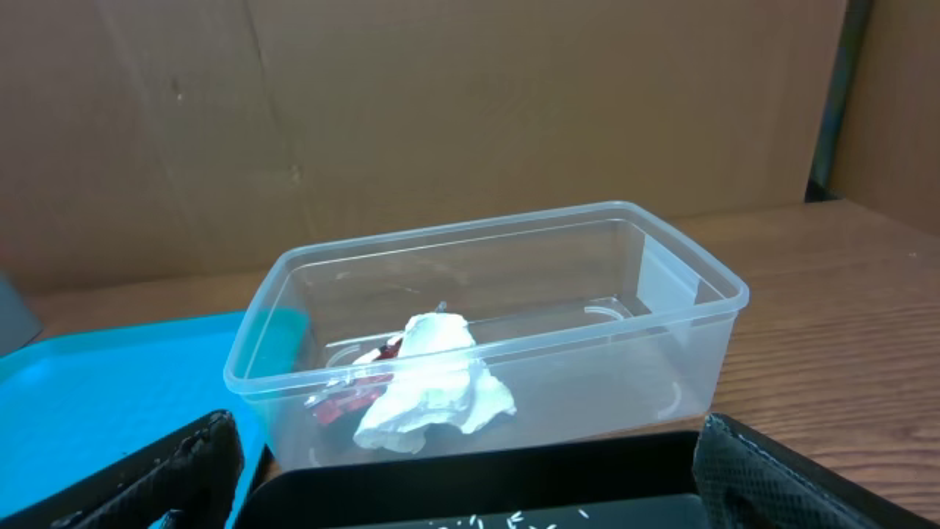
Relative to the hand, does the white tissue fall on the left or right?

left

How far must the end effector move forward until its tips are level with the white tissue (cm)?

Something like 15.6 centimeters.

